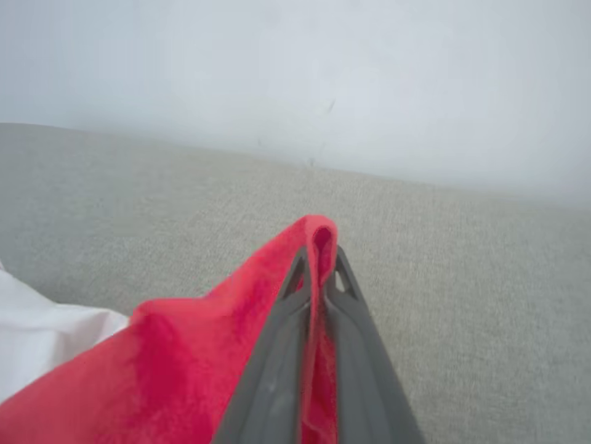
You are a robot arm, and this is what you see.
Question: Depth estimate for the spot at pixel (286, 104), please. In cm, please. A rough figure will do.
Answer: 45 cm.

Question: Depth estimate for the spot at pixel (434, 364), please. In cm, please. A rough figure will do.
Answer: 15 cm.

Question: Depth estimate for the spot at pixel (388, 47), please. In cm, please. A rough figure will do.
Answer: 36 cm.

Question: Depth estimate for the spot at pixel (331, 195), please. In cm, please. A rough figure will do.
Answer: 28 cm.

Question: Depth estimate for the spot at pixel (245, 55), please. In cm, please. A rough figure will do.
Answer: 43 cm.

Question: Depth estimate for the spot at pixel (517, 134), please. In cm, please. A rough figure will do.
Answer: 36 cm.

